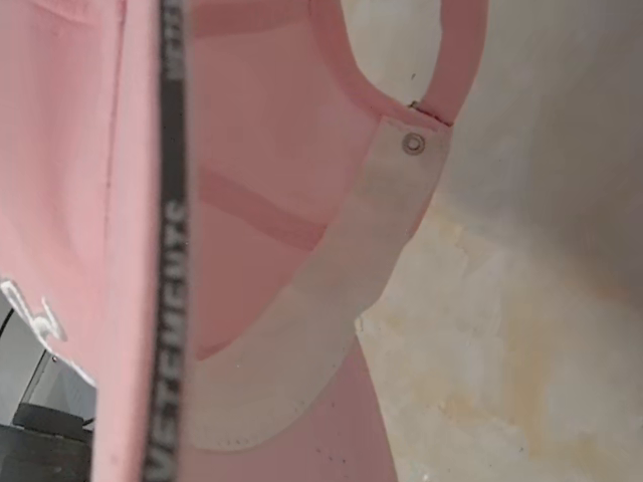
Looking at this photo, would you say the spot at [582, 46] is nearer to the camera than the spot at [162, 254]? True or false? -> false
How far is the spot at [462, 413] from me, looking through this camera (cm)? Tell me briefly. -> The estimated depth of the spot at [462, 413] from the camera is 32.1 cm.
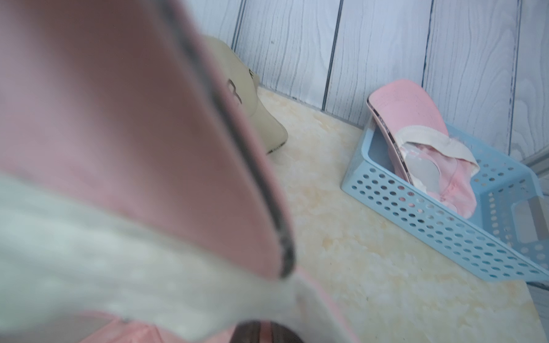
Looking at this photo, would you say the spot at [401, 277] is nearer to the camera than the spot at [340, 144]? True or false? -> true
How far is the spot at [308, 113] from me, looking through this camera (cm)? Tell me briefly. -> The estimated depth of the spot at [308, 113] from the camera is 43.4 cm.
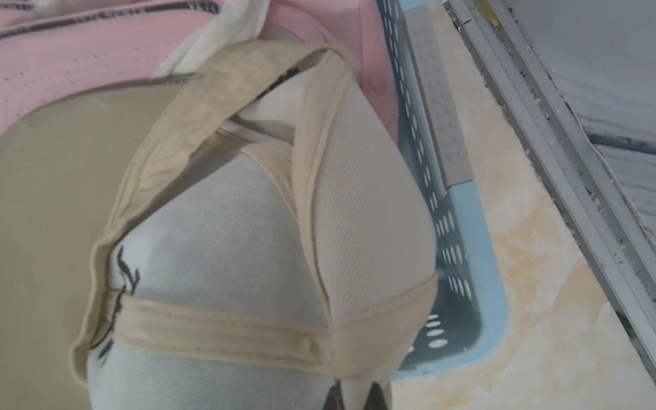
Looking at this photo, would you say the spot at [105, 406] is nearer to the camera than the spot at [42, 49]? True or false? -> true
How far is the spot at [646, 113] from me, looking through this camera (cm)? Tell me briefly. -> The estimated depth of the spot at [646, 113] from the camera is 17.5 cm.
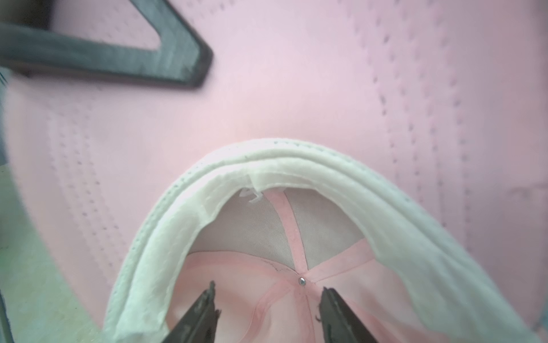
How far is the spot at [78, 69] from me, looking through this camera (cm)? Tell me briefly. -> The estimated depth of the spot at [78, 69] from the camera is 5.8 cm.
